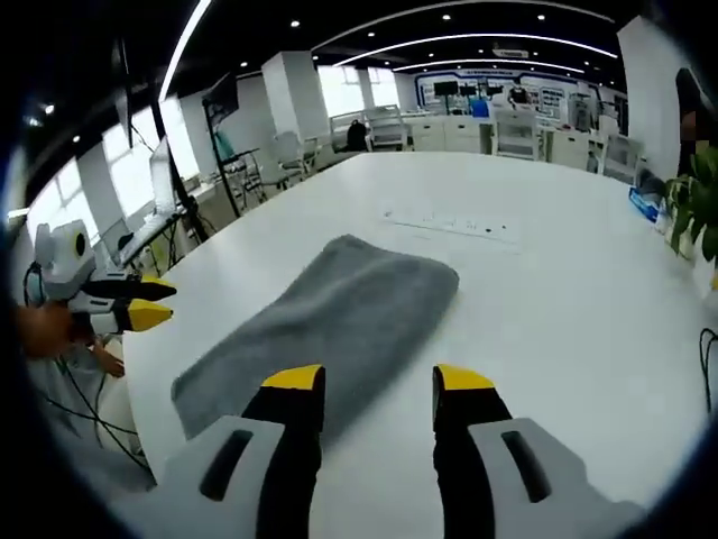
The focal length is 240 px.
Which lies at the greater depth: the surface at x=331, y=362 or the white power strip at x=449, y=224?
The white power strip at x=449, y=224, it's more distant.
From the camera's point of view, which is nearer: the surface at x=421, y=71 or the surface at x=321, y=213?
I'd say the surface at x=321, y=213.
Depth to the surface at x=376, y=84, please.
Roughly 18.1 feet from the viewpoint.
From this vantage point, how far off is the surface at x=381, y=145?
The surface at x=381, y=145 sits about 9.2 feet away.
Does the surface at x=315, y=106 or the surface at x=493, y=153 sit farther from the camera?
The farther one is the surface at x=315, y=106.
